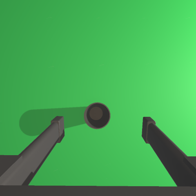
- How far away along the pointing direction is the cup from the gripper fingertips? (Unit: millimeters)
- Approximately 334 millimetres.
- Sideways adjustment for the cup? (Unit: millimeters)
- Something like 25 millimetres left.
